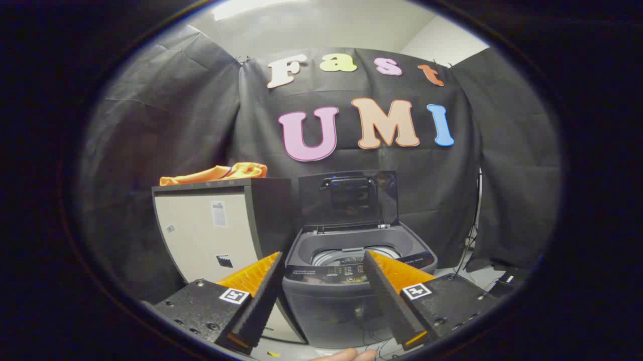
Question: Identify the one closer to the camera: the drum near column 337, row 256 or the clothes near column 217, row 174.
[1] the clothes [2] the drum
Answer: [1]

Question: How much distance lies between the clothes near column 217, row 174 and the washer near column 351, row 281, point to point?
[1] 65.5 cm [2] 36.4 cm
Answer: [2]

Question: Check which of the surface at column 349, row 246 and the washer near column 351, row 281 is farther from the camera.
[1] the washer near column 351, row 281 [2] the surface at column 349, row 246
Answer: [2]

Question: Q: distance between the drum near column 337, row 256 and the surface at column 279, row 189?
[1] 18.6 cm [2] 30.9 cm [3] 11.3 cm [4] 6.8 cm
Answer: [2]

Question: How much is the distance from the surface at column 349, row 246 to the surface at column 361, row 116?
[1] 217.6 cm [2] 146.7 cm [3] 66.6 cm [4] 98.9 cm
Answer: [3]

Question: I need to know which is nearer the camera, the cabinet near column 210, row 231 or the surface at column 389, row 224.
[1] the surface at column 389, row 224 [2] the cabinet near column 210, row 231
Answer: [2]

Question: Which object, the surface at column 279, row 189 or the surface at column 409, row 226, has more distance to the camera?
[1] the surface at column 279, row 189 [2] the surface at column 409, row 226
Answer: [2]

